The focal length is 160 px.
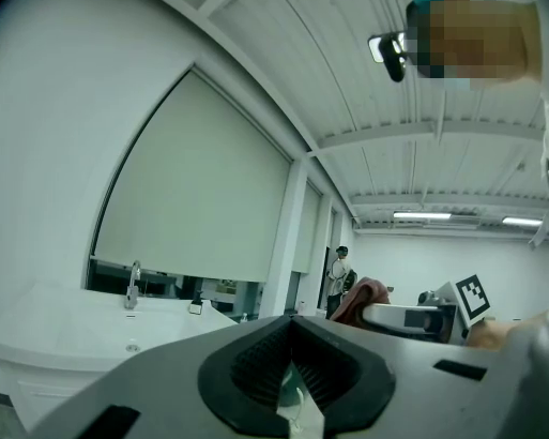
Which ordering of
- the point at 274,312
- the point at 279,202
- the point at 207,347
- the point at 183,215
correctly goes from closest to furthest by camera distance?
the point at 207,347 < the point at 183,215 < the point at 274,312 < the point at 279,202

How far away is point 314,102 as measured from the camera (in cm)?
162.8

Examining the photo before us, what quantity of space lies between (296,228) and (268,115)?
131.0 cm

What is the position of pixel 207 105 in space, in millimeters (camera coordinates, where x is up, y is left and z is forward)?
(1006, 595, 1249)

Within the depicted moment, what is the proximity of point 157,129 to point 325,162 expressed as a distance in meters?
2.040

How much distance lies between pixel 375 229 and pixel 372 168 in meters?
2.091

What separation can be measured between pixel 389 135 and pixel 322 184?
4.297 ft

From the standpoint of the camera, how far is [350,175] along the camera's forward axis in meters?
2.670

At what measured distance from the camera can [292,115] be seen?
162.8 centimetres

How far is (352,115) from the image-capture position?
163.3 centimetres

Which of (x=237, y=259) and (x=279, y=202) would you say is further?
(x=279, y=202)

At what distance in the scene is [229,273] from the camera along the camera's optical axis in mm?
1368

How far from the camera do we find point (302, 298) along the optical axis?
2.366 metres

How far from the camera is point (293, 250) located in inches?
74.28

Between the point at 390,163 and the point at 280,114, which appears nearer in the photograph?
the point at 280,114

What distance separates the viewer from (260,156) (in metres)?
1.745

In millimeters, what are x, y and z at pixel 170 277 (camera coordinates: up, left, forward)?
(-573, 1083, 1459)

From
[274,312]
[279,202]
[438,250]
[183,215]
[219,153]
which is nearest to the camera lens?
[183,215]

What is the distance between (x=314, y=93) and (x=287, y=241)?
1.674 metres

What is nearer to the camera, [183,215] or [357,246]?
[183,215]

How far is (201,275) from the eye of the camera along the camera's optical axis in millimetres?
1170

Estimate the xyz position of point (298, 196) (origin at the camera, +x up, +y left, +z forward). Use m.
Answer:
(0.291, -0.292, 2.005)

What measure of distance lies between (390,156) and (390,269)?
9.372ft
